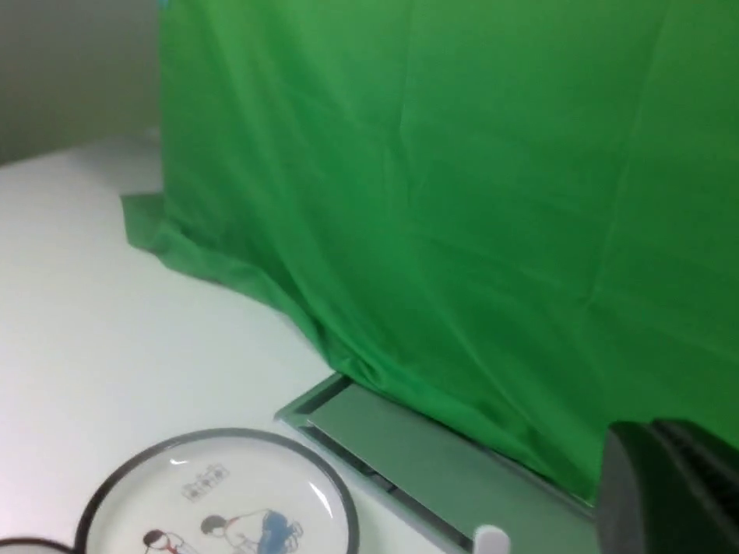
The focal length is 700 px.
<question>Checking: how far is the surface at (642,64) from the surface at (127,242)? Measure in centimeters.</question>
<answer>distance from the surface at (642,64) to the surface at (127,242) is roughly 58 cm</answer>
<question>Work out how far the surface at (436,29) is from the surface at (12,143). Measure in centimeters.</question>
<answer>Measured in 3D, the distance from the surface at (436,29) to the surface at (12,143) is 137 cm.</answer>
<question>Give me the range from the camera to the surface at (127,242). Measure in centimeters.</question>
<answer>The surface at (127,242) appears at a camera distance of 80 cm.</answer>
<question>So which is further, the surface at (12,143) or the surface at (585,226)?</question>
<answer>Of the surface at (12,143) and the surface at (585,226), the camera is farther from the surface at (12,143).</answer>
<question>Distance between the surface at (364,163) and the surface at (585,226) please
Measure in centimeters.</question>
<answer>Taking depth into account, the surface at (364,163) and the surface at (585,226) are 20 cm apart.</answer>
